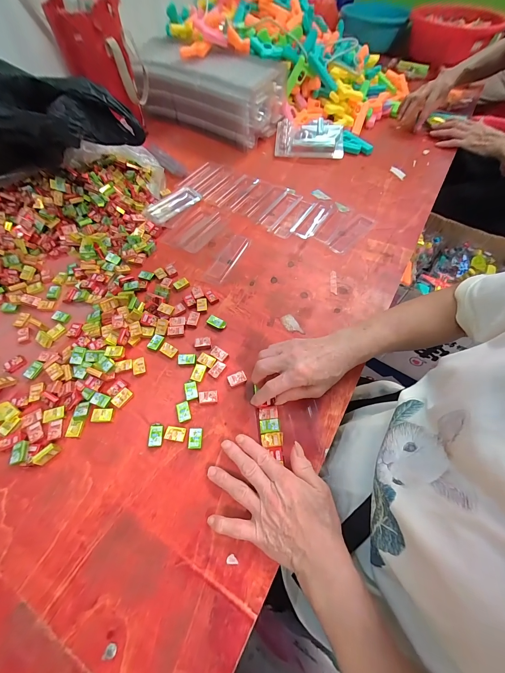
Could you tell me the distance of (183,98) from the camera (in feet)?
2.332

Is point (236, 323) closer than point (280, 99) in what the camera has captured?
Yes

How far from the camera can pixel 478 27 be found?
35.71 inches

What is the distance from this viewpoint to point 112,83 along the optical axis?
62.6 cm

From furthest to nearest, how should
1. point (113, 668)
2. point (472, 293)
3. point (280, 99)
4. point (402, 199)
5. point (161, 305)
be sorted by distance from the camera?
1. point (280, 99)
2. point (402, 199)
3. point (161, 305)
4. point (472, 293)
5. point (113, 668)

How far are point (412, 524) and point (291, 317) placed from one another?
0.302m

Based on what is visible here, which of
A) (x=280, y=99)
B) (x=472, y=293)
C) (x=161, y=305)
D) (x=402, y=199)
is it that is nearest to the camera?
(x=472, y=293)

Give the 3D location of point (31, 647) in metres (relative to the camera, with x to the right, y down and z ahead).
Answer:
(-0.213, 0.300, 0.256)

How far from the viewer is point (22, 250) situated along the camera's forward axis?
0.489m

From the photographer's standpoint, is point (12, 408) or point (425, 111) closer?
point (12, 408)

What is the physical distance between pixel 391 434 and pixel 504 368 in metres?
0.131

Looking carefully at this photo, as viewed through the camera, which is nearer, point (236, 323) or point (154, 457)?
point (154, 457)

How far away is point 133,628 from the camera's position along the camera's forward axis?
26.1 cm

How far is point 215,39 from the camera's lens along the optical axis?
68.4cm

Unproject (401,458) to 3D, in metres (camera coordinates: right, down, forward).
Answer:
(0.158, 0.129, 0.280)

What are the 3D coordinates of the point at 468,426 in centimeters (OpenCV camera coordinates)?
(17.9, 7.4, 22.0)

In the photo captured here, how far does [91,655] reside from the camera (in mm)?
253

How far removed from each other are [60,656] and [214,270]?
0.504 meters

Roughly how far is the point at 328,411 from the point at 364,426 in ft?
0.167

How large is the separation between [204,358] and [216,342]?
34 mm

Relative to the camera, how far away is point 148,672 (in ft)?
0.809

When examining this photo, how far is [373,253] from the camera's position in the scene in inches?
20.34

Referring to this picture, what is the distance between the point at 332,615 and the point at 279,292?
406 mm
